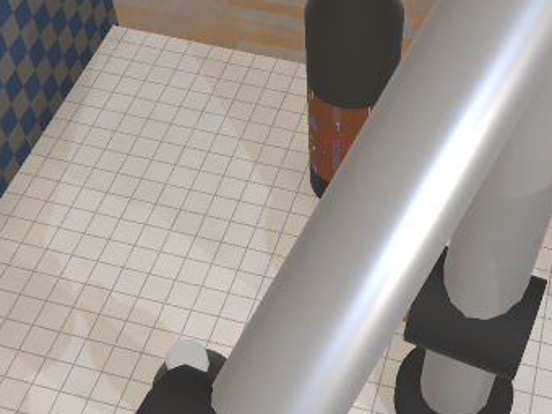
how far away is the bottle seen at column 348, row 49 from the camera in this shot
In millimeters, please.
Around 728mm.
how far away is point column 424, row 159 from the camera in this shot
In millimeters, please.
Around 362mm.
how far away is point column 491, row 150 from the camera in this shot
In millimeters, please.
Around 372mm.
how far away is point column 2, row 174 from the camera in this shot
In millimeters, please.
Around 935mm.
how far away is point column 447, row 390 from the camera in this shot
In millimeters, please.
Around 687mm.
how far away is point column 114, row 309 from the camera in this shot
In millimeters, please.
Around 851mm.
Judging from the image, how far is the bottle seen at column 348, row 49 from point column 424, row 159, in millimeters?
About 383mm.
